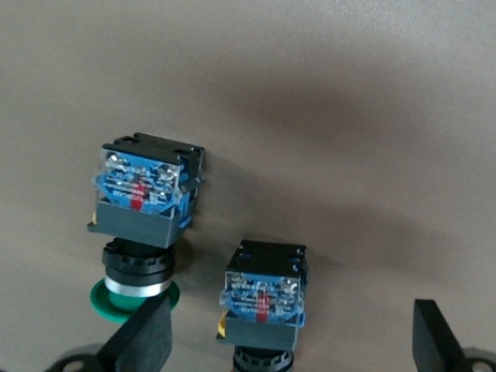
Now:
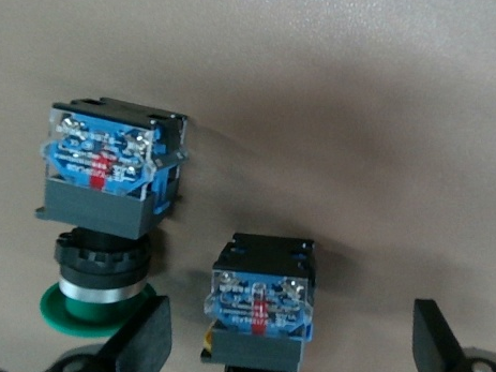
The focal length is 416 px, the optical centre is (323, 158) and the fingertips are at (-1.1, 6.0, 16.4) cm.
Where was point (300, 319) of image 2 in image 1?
[294, 309]
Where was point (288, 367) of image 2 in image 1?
[285, 347]
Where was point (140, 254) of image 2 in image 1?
[168, 259]
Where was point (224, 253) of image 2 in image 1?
[234, 258]
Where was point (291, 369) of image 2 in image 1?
[288, 348]
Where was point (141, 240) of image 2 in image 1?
[170, 248]
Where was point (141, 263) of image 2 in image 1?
[169, 265]
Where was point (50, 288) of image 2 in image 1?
[97, 284]
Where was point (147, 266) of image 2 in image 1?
[173, 267]
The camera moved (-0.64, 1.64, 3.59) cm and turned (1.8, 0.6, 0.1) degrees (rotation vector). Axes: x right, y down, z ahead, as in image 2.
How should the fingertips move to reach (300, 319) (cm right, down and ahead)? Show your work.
In image 1: (294, 309)
Lens distortion: small
Corrected for the turn = (294, 309) rotated by (-1.8, -0.6, -0.1) degrees = (290, 324)
Shift in x = 290 - 300 = -10 px
Pixels from centre = 290 - 323 = -33 px
Depth = (focal length * move right - pixels from centre * move ahead) / shift = (416 * (-0.64) - (-33) * 3.59) / (-10) = (-266.24 - (-118.47)) / (-10) = -147.77 / (-10) = 14.8 cm
Right of the camera = (x - centre x) * depth / focal length = (300 - 323) * 14.8 / 416 = -0.8 cm
Down from the camera = (y - centre y) * depth / focal length = (319 - 158) * 14.8 / 416 = 5.7 cm
From the fingertips = (right, down, depth) - fingertips = (-0.8, 5.7, 14.8) - (-1.1, 6.0, 16.4) = (0.3, -0.3, -1.6) cm
Between the fingers? yes
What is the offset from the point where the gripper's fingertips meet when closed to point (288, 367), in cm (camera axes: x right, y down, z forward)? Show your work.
In image 1: (285, 347)
Lens distortion: small
Corrected for the turn = (285, 347) rotated by (-1.8, -0.6, -0.1) degrees = (280, 363)
Shift in x = 280 - 288 = -8 px, too small to triangulate
Estimated depth: about 14.4 cm
Right of the camera = (x - centre x) * depth / focal length = (288 - 323) * 14.4 / 416 = -1.2 cm
Down from the camera = (y - centre y) * depth / focal length = (367 - 158) * 14.4 / 416 = 7.2 cm
From the fingertips = (right, down, depth) - fingertips = (-1.2, 7.2, 14.4) - (-1.1, 6.0, 16.4) = (-0.1, 1.2, -2.0) cm
Between the fingers? maybe
